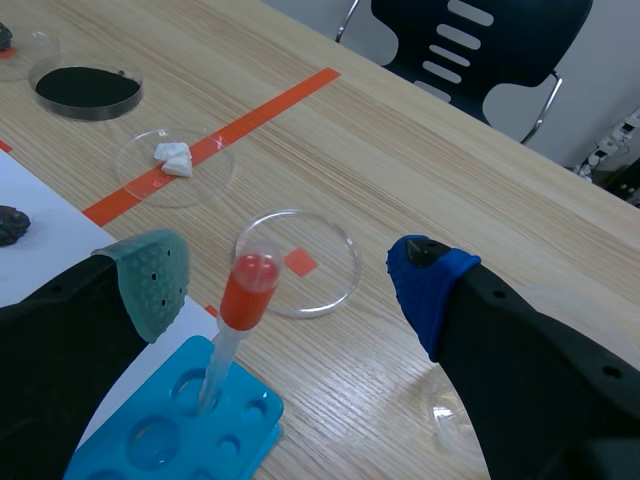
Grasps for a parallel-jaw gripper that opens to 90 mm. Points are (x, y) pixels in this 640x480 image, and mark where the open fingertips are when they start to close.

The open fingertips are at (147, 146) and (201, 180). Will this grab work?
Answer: Yes

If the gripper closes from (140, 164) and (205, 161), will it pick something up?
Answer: Yes

